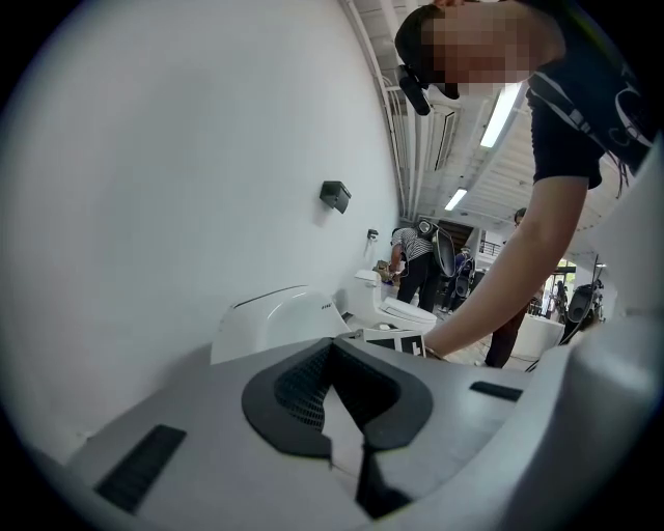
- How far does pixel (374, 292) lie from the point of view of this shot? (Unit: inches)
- Close to 44.2in.
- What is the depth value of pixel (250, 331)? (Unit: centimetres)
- The camera is 23.5cm from pixel (250, 331).
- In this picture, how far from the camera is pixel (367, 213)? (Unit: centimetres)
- Approximately 157.9cm.
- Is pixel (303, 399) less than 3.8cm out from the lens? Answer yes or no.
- No.
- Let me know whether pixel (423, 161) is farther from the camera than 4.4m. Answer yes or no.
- No.
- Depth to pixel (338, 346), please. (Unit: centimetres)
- Roughly 9.3cm.
